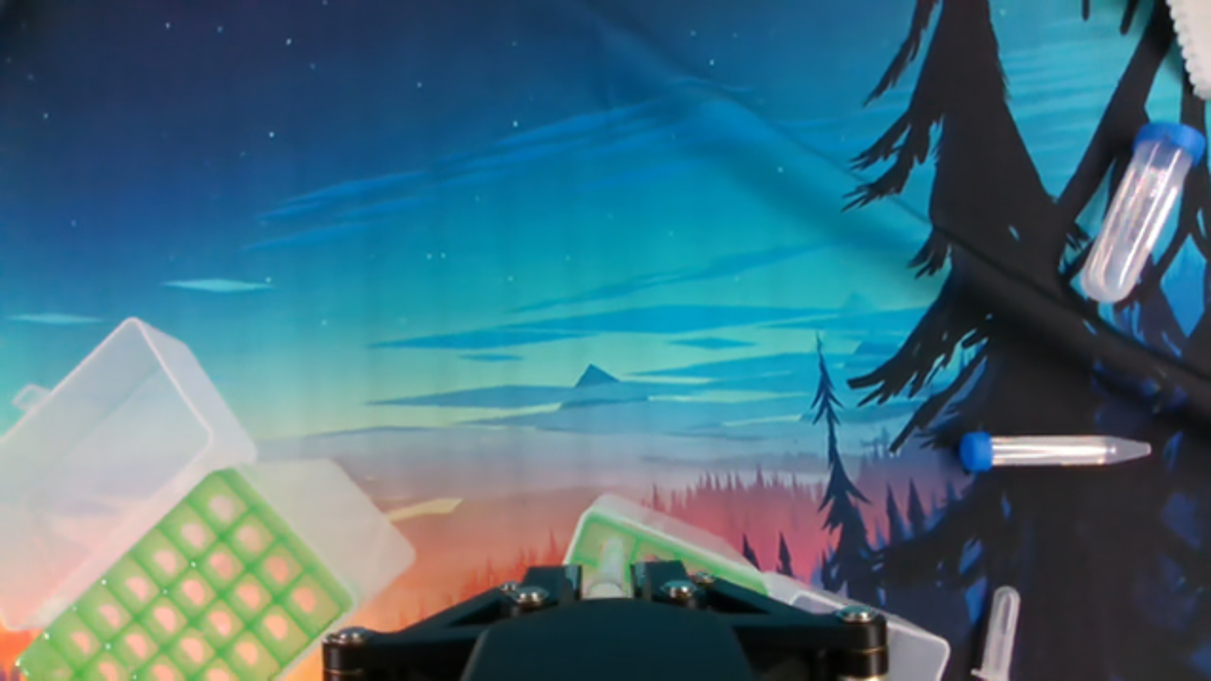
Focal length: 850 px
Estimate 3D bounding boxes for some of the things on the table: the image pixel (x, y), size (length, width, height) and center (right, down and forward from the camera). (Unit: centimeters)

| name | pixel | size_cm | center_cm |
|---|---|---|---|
| clear microcentrifuge tube | [979, 451] | [10.7, 2.1, 1.6] | [25.7, 6.4, 48.4] |

